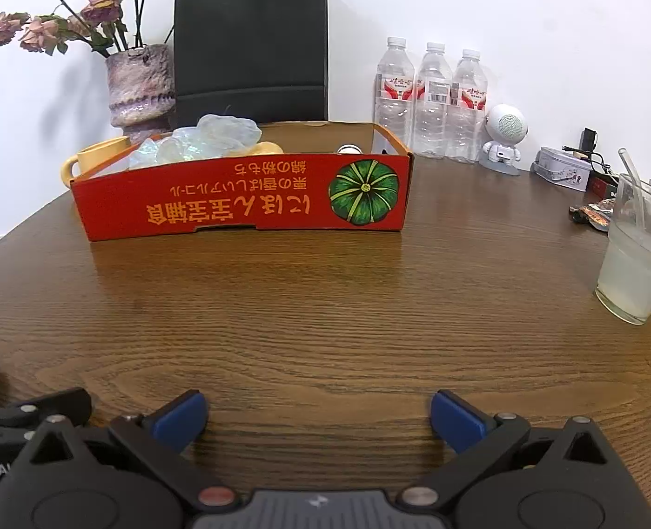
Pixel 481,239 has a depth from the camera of 0.306 metres.
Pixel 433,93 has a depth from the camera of 0.537 metres.
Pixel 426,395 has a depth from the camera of 0.155 metres.
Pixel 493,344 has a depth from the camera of 0.185 metres.
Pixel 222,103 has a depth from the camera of 0.508 metres.
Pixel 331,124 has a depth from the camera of 0.506 metres.
